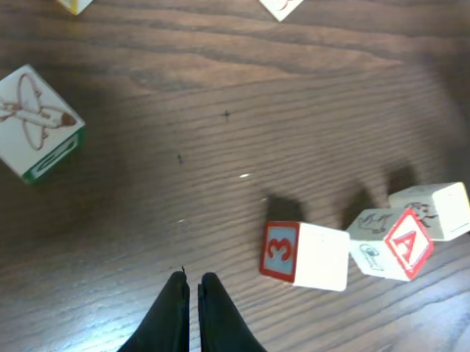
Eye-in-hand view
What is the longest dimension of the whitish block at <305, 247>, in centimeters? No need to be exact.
Approximately 4 cm.
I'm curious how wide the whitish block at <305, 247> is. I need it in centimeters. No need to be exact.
Somewhere near 3 cm.
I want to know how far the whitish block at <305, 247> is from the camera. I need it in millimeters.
The whitish block at <305, 247> sits about 151 mm away.
